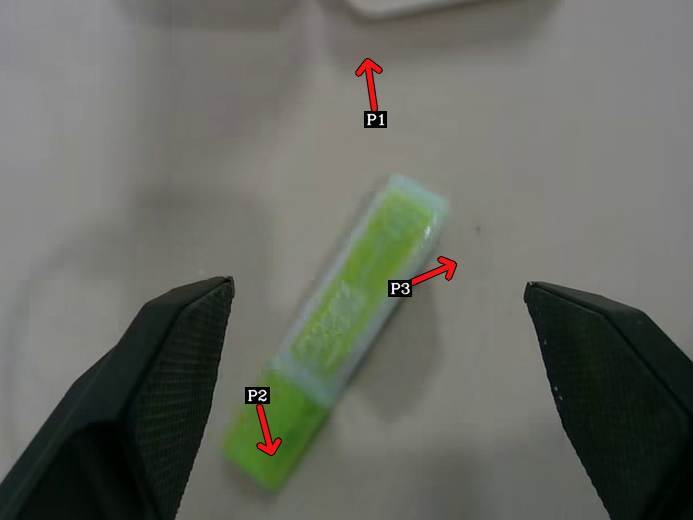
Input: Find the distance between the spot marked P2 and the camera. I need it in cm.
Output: 14 cm.
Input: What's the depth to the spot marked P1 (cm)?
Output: 15 cm.
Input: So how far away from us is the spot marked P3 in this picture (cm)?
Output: 14 cm.
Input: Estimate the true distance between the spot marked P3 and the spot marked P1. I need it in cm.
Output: 8 cm.
